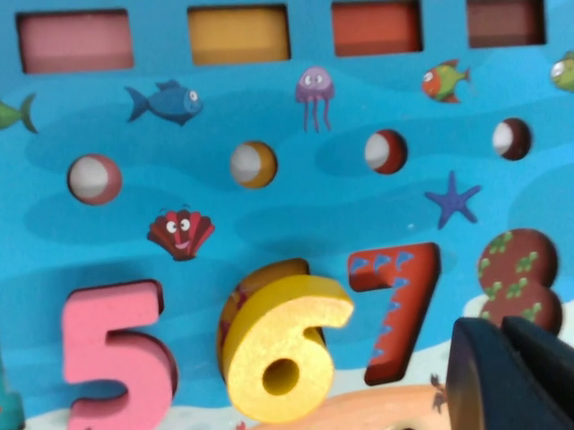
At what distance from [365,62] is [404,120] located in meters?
0.02

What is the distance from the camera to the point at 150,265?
0.472 ft

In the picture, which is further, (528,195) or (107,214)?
(528,195)

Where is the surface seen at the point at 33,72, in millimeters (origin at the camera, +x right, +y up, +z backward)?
(-63, 36, -135)

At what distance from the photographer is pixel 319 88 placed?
0.15 meters

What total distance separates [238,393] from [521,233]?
9.9 cm

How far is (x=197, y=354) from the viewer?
0.15 m

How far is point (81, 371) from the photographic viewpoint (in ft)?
0.44

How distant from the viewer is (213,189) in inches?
5.77

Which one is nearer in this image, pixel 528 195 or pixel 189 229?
pixel 189 229

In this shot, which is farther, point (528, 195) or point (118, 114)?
point (528, 195)

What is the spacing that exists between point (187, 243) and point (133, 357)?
3.2cm

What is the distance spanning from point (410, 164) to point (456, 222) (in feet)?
0.08

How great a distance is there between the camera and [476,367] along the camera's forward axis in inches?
3.72

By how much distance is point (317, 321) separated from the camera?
5.66 inches

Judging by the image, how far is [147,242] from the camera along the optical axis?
0.470 ft

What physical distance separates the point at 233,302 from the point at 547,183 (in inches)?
4.07

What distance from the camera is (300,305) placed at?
5.56 inches

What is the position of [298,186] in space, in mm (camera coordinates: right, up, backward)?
(3, 9, -152)

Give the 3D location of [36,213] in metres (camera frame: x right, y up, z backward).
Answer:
(-0.063, 0.002, -0.136)
